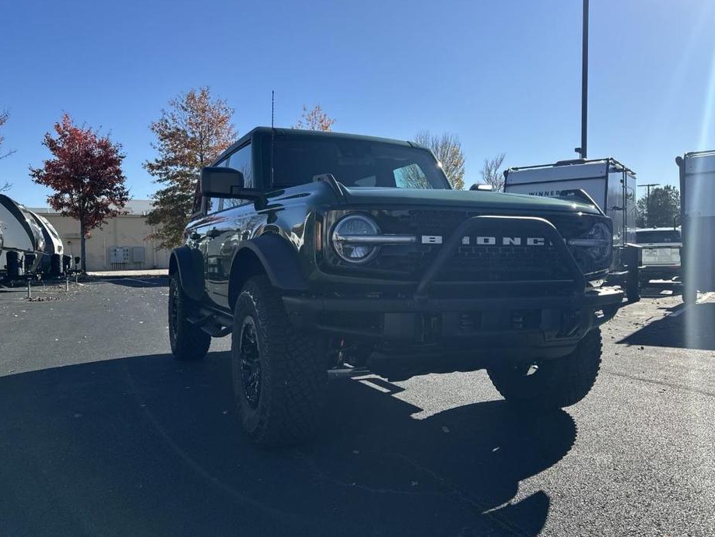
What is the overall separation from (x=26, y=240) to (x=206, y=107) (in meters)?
15.1

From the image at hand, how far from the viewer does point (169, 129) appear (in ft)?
97.3

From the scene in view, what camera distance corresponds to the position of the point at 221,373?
5.88 metres

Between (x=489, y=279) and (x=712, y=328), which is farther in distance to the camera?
(x=712, y=328)

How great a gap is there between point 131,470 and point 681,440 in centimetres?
330

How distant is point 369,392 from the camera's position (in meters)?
5.14

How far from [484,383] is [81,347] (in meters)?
5.01

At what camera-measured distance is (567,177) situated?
12.9 meters

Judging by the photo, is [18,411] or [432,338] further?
[18,411]

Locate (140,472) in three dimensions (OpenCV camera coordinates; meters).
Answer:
(-1.18, 1.11, 3.30)

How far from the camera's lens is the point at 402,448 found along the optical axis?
366 cm

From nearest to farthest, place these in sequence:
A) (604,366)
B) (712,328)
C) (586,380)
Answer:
(586,380) < (604,366) < (712,328)

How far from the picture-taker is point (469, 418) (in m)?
4.31

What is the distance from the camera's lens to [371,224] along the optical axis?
3109 mm

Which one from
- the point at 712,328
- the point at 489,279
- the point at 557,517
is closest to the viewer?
the point at 557,517

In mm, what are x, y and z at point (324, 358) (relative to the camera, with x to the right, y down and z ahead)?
(-185, 497, 3350)

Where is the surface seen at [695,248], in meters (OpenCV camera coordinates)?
(6.52, -0.38, 11.66)

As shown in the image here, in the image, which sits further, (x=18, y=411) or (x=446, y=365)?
(x=18, y=411)

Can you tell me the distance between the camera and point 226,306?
478cm

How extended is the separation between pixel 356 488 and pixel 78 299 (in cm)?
1447

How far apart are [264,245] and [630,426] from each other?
2743 mm

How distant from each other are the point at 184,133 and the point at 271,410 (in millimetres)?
28558

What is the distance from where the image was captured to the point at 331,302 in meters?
2.94
